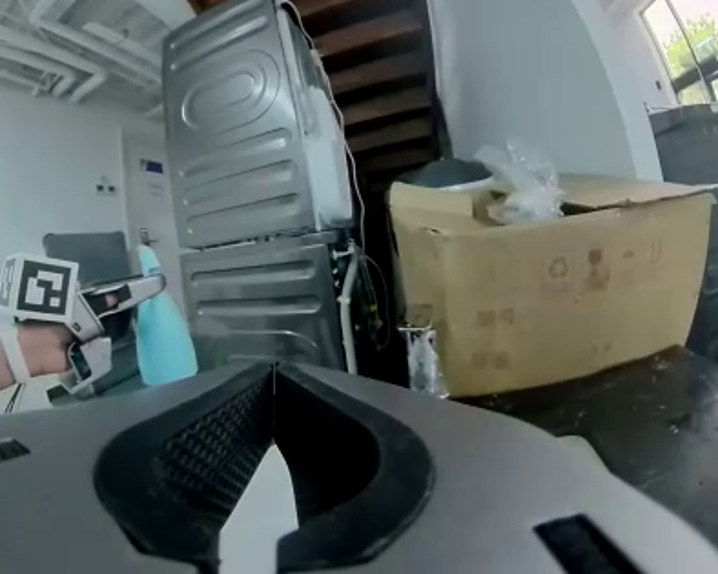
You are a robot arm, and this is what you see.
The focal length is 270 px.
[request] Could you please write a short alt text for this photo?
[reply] A wrist-camera view of a cluttered room, with a gripper in the foreground and various items behind it.
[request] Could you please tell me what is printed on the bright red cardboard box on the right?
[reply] The cardboard box is actually brown rather than red, and it has some faint printed symbols on its side.
[request] camera to the spot at (265, 348) distance pls
Answer in a sentence.
[reply] From the viewpoint of this photo, the spot at (265, 348) is 0.78 metres away.
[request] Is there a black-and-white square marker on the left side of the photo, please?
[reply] Yes, there is a black-and-white square marker on the left side.
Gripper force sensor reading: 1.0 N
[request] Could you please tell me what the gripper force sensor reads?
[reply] It reads 1.0 N.
[request] quick check: the spot at (489, 141) or the point near (161, 332) closer to cam? Answer in a sentence.
[reply] Measured from the camera, the closer of the spot at (489, 141) and the point near (161, 332) is the point near (161, 332).
[request] Given the spot at (146, 115) and the spot at (215, 195), return the one closer to the camera. Answer in a sentence.
[reply] Depth-wise, of the spot at (146, 115) and the spot at (215, 195), the nearer is the spot at (215, 195).
